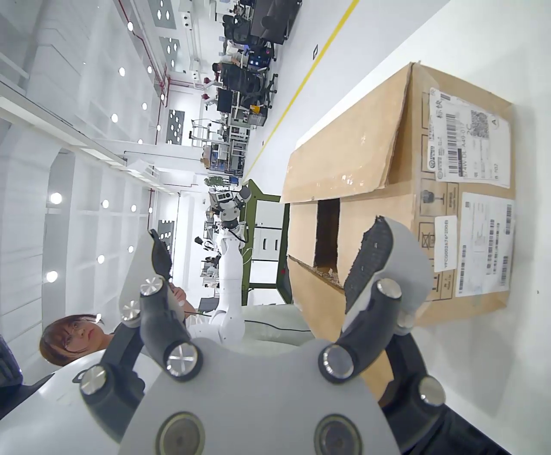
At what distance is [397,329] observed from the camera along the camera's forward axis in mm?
72

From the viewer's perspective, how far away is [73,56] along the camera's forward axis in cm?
364.2

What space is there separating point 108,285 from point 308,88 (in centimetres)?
690.4

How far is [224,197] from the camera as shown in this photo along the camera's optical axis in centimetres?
69.5

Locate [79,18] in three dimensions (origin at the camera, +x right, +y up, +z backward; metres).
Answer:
(-3.663, 3.928, -3.502)

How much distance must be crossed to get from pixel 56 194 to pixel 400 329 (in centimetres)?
620.7

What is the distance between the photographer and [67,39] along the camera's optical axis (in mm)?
3393

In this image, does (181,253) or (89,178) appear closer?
(89,178)

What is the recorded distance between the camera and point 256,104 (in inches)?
173.63

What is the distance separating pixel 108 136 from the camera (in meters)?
5.109

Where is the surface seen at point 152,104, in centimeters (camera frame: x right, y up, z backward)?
(-375.8, 373.2, -655.4)

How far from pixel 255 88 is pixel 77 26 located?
3.685m

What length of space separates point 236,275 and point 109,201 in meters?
6.595

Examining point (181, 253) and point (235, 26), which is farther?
point (181, 253)

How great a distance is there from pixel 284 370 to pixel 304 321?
1039 millimetres

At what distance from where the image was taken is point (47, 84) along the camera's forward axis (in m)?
3.303

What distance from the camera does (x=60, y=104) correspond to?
3650 millimetres

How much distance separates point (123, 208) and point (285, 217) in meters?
6.707

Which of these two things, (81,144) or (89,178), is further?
(89,178)

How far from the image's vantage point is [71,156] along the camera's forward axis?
14.192ft

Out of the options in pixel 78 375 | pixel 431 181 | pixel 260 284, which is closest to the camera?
pixel 431 181

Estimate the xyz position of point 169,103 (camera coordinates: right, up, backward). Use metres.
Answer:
(-3.236, 3.821, -6.664)

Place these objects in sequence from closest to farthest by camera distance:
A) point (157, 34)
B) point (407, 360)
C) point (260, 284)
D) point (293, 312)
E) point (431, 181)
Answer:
point (407, 360)
point (431, 181)
point (293, 312)
point (260, 284)
point (157, 34)
